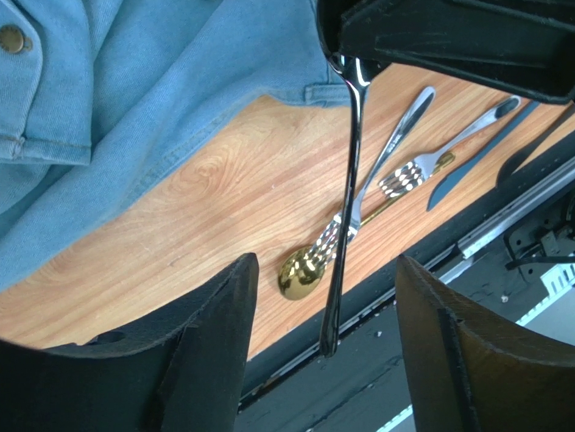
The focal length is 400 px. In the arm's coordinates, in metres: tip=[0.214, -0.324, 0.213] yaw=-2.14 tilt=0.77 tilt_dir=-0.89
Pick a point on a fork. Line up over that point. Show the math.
Fork: at (416, 171)
Where the gripper would land: (258, 202)
Error right in the picture ≈ 0.145 m
Error up in the picture ≈ 0.026 m
Picture right, in the arm's axes = (cos(yaw), sin(yaw)) = (cos(-2.14), sin(-2.14)) = (-0.539, -0.842)
Picture up, in the arm's axes = (-sin(yaw), cos(yaw)) = (0.842, -0.539)
Move = error right × picture right + error up × picture up = 0.145 × (-0.539, -0.842) + 0.026 × (0.842, -0.539) = (-0.056, -0.136) m
Goal = tip + move = (0.214, -0.324) + (-0.056, -0.136) = (0.158, -0.460) m
Distance to move = √((-0.056)² + (-0.136)²) = 0.147 m
Lined up already (within 0.02 m)? 0.147 ≥ 0.02, so no
